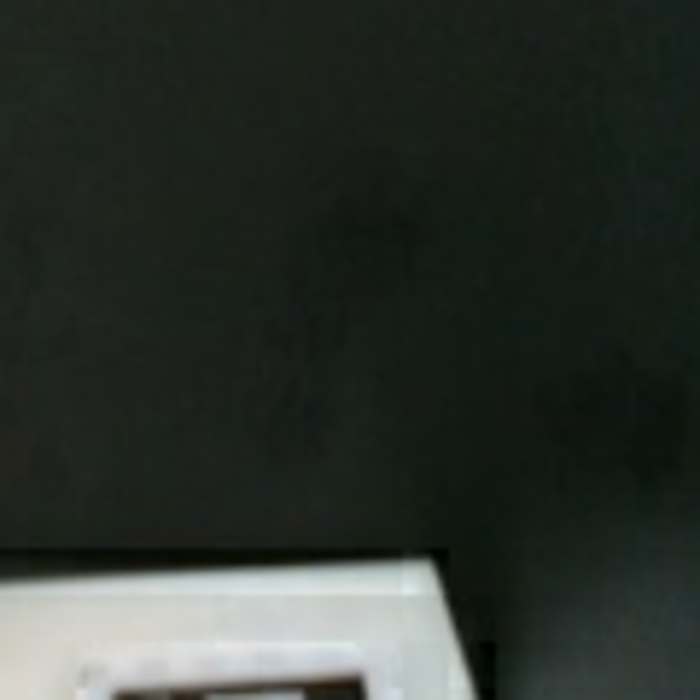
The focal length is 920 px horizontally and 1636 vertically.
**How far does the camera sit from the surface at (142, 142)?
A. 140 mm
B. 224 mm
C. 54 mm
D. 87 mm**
D. 87 mm

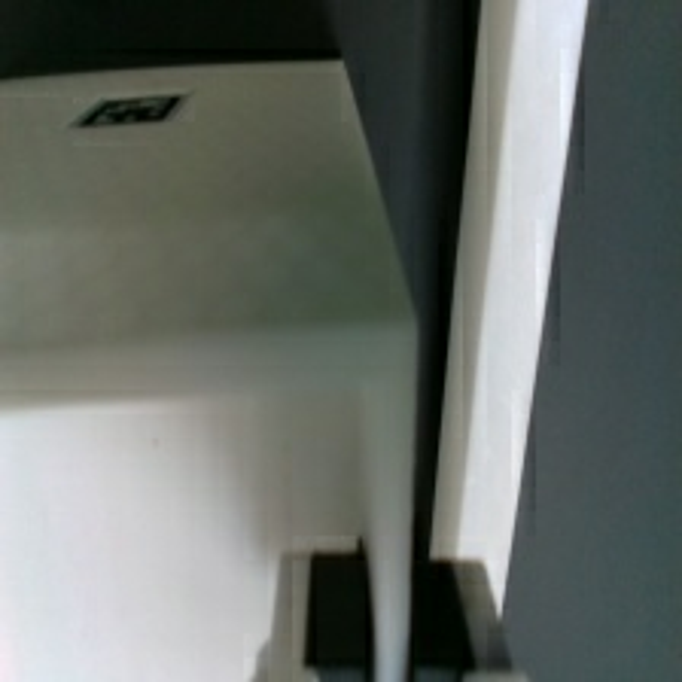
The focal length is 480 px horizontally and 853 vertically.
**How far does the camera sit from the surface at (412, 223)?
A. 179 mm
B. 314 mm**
A. 179 mm

